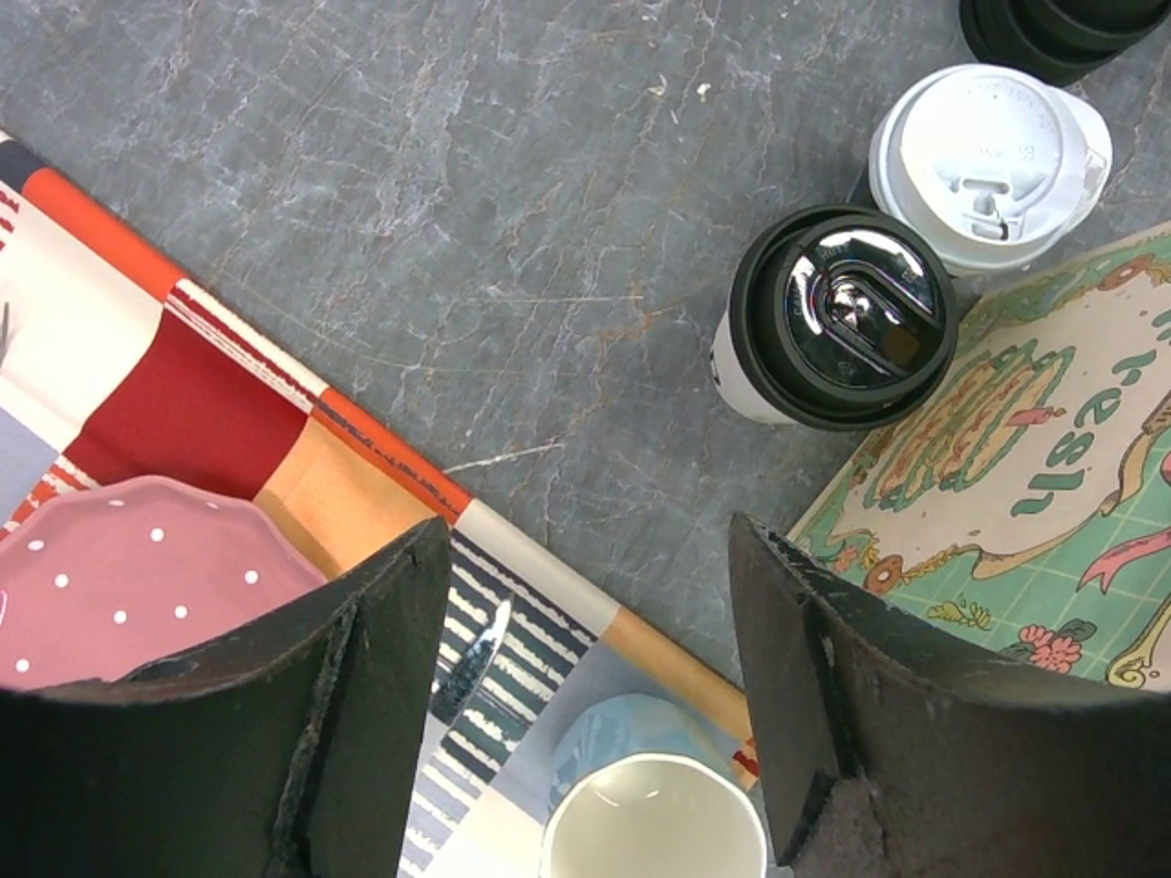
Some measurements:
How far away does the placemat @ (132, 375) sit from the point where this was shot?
36.7 cm

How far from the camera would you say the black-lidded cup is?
26.3 cm

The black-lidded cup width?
8.6 cm

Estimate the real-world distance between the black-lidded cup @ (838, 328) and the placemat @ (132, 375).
34.5 cm

